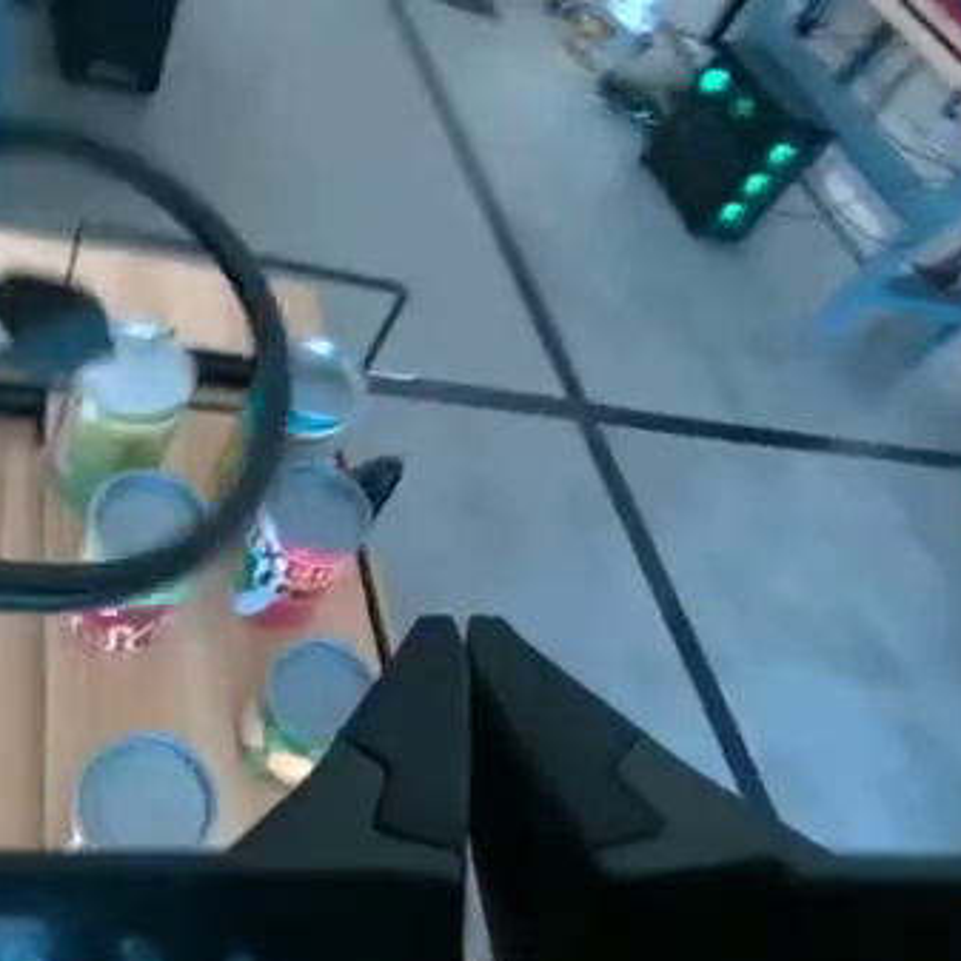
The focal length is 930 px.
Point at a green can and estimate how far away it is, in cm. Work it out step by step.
Pixel: (320, 680)
Edges: (254, 771), (343, 645)
Size in pixels = √((343 − 254)² + (771 − 645)²) = 154 px
Real size ≈ 8.2 cm
Distance from the camera = focal length × real size / size in pixels = 930 × 8.2 / 154 = 49.5 cm
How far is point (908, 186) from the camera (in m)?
3.131
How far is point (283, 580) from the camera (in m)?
0.525
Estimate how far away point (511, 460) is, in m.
2.257
